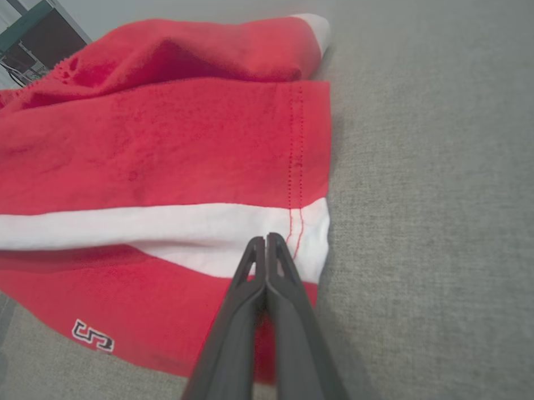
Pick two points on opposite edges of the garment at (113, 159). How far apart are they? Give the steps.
Actual span ≈ 14.5 cm
Opposite edges: (110, 31), (120, 357)
Span in pixels = sqrt((120 - 110)^2 + (357 - 31)^2) = 326 px
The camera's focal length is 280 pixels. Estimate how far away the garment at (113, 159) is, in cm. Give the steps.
Depth = focal length * actual span / span in pixels = 280 * 14.5 / 326 = 12.5 cm
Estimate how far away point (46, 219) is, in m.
0.114
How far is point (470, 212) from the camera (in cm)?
9.1
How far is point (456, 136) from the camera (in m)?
0.107
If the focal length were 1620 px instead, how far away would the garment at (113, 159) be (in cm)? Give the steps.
Depth = focal length * actual span / span in pixels = 1620 * 14.5 / 326 = 72.1 cm
